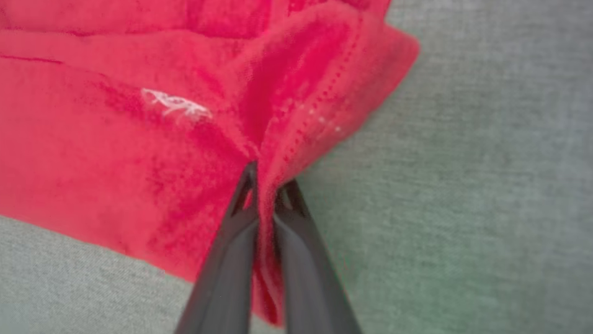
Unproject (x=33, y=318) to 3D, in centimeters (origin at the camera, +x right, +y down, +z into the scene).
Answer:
(-14.2, 8.3, 14.9)

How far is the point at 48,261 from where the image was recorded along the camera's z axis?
137mm

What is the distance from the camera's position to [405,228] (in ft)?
0.322

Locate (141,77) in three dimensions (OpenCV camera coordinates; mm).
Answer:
(-58, -34, 107)

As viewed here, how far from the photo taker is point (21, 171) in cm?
13.2

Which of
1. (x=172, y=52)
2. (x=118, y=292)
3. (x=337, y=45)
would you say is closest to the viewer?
(x=337, y=45)

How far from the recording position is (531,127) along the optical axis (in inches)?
3.48

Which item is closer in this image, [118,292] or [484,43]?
[484,43]

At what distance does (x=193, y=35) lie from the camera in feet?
0.329

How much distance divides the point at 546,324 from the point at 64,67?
19.3 cm

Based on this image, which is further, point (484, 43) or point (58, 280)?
point (58, 280)

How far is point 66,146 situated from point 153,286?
72 millimetres

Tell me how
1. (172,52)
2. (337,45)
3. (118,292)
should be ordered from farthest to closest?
1. (118,292)
2. (172,52)
3. (337,45)

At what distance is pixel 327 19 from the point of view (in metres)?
0.082

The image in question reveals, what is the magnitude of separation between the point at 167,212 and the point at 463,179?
10.2 centimetres

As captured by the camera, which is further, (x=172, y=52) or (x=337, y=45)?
(x=172, y=52)

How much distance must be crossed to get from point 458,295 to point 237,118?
88mm

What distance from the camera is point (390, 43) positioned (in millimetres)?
85

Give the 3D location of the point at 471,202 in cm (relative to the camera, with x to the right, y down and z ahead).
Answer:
(5.0, 1.0, 9.4)

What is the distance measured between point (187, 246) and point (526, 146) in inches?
4.51

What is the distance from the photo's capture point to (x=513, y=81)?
88mm

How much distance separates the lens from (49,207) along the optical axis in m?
0.131
